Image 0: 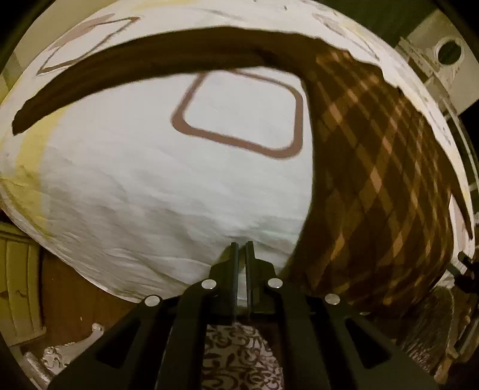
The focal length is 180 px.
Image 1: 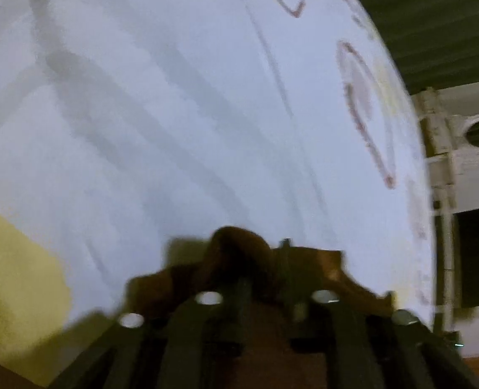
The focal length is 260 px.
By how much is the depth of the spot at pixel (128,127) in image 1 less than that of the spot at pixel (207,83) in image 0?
1.4 inches
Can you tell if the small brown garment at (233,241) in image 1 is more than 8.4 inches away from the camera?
no
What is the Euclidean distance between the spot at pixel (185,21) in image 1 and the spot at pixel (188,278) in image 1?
5.7 inches
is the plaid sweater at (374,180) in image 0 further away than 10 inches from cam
no
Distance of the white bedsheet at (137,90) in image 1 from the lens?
4.2 inches
